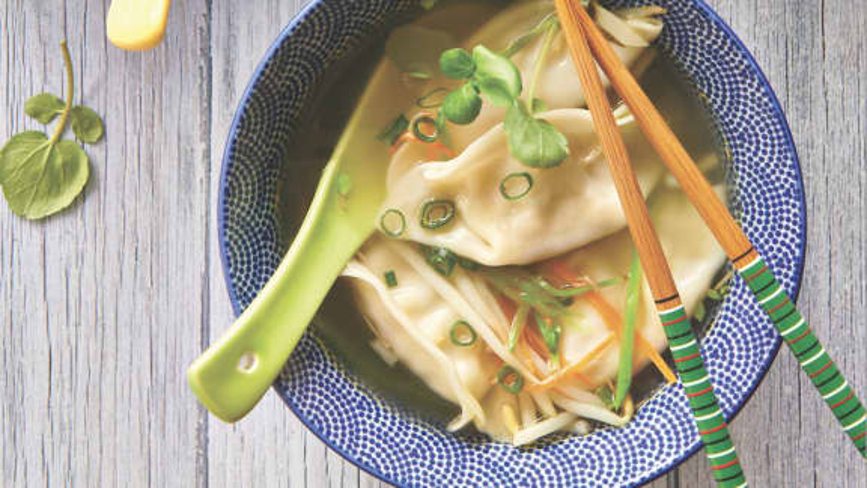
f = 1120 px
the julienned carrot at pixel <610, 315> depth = 0.336 meters.
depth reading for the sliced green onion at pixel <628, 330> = 0.330 meters.
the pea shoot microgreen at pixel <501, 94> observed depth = 0.304 meters.
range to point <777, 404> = 0.353 meters.
